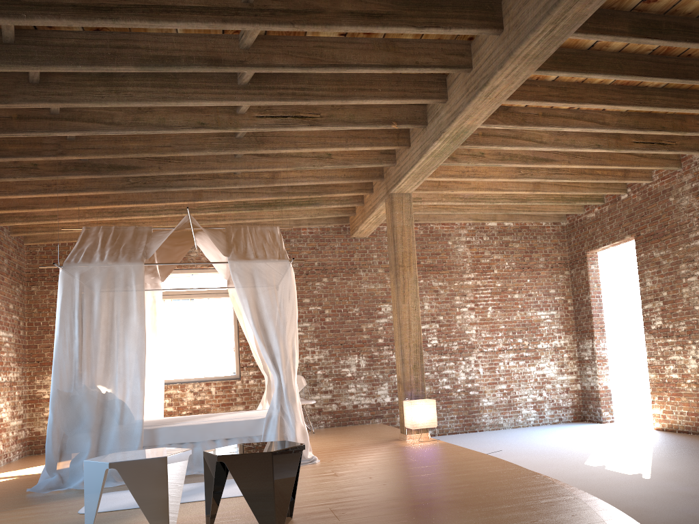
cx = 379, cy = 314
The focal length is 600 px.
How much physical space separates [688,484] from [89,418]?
18.1 ft

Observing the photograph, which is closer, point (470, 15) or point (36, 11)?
point (36, 11)

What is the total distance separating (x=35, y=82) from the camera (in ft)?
15.6

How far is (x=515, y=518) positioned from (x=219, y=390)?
22.4 feet

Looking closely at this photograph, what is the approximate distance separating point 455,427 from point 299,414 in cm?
472

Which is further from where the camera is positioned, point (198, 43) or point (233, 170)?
point (233, 170)

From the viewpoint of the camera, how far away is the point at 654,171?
8924 millimetres

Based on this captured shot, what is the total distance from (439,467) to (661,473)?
7.58ft

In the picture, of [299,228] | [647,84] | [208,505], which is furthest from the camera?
[299,228]

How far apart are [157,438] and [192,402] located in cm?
350

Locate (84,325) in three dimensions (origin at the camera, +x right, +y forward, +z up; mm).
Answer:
(-2802, 5730, -112)

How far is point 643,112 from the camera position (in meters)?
6.89

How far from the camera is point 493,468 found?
5.10 meters

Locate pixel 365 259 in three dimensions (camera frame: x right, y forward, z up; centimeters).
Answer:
(-24, 1023, 93)

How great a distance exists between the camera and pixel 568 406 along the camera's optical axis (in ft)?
35.7

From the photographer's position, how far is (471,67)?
5.08 m

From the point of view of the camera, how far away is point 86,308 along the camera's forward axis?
5756 millimetres

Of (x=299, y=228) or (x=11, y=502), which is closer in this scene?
(x=11, y=502)

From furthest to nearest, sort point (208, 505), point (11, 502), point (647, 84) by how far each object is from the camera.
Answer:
point (647, 84), point (11, 502), point (208, 505)

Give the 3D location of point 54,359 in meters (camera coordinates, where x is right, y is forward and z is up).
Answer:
(-3.03, 5.62, -0.42)

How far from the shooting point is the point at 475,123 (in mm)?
5624

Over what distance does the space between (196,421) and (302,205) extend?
151 inches

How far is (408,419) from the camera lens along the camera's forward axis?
7178 mm
